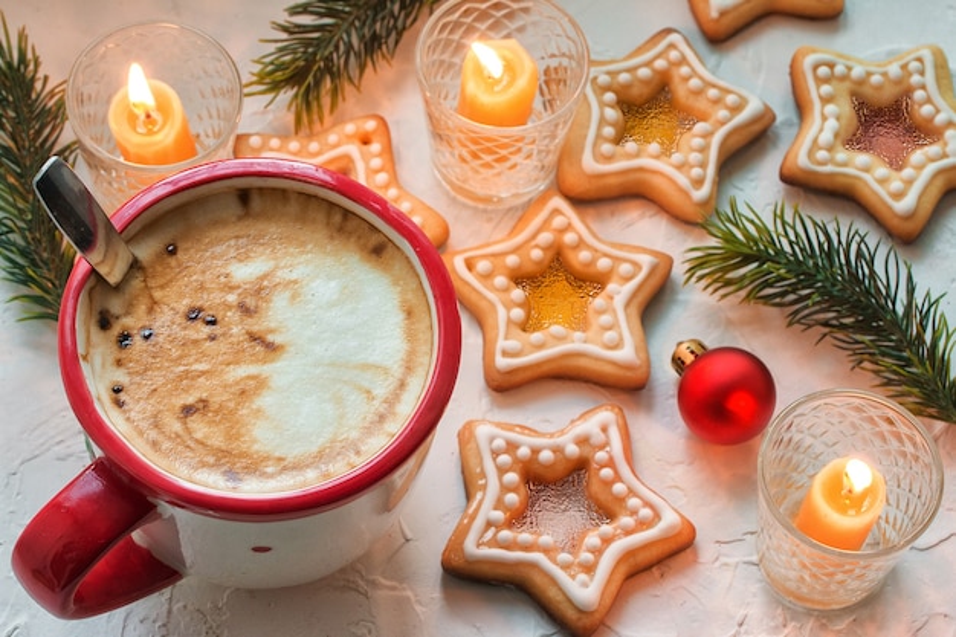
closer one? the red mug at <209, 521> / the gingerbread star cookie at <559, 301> the red mug
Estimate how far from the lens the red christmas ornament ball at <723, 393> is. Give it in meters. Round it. 0.56 meters
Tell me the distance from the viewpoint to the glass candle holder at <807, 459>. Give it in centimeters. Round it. 57 centimeters
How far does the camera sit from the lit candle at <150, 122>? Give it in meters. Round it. 0.57 meters
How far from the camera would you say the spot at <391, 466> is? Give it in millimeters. 480 millimeters
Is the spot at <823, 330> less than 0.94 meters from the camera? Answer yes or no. yes
